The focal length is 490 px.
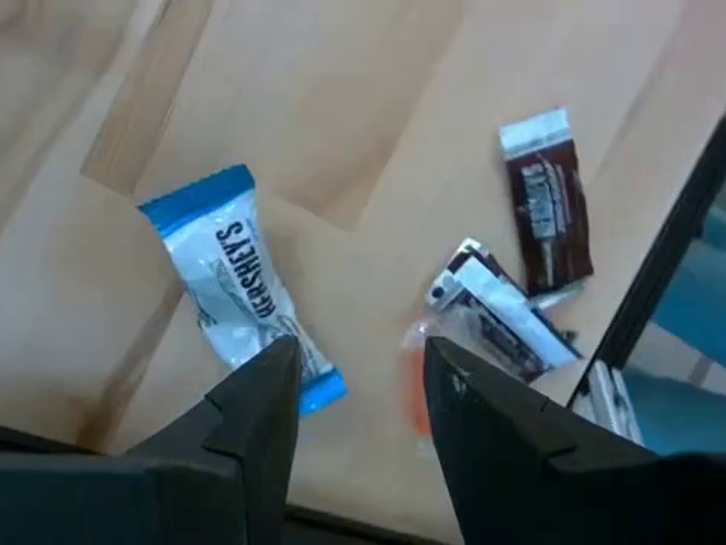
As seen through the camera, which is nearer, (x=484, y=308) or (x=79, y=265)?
(x=79, y=265)

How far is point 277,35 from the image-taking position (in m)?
0.16

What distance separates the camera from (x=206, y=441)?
0.197 feet

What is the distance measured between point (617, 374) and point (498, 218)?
108mm

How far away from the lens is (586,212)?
0.678 feet

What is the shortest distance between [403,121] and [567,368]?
0.14 meters

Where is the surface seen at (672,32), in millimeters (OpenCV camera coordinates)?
(131, -102, 219)

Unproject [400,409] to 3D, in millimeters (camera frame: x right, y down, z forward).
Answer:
(15, 57, 207)

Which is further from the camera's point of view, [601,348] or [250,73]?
[601,348]

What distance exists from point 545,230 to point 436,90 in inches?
2.81

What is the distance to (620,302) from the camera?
0.24m

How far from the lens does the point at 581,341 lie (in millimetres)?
240

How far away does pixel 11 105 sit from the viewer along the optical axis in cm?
13.1

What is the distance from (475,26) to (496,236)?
0.08 metres

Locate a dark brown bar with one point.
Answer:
(546,200)

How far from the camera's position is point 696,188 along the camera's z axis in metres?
0.25

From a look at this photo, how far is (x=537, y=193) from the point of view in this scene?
199 millimetres

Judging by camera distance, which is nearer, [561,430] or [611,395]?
[561,430]
